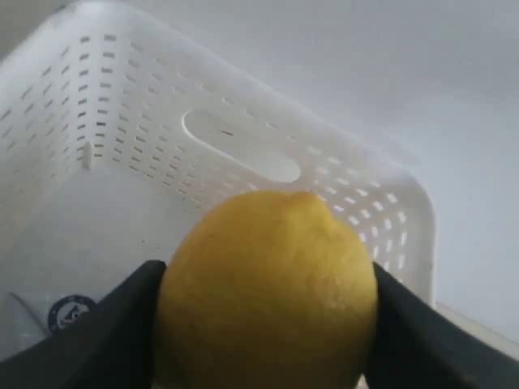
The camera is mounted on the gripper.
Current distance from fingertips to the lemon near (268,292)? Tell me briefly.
Around 0.042 metres to the lemon near (268,292).
